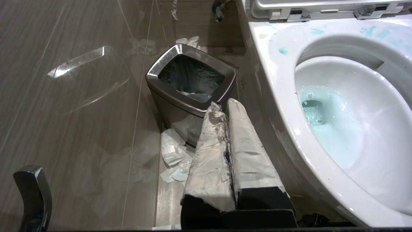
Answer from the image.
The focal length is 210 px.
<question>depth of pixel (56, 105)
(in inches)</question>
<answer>10.7 in</answer>
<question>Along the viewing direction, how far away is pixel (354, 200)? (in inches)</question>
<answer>12.5 in</answer>
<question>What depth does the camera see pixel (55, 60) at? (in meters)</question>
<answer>0.276 m</answer>
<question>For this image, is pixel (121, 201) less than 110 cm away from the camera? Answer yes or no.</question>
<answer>yes</answer>
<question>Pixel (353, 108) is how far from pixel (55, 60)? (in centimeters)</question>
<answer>67.0 cm</answer>
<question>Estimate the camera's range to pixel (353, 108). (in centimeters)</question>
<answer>56.5 cm</answer>
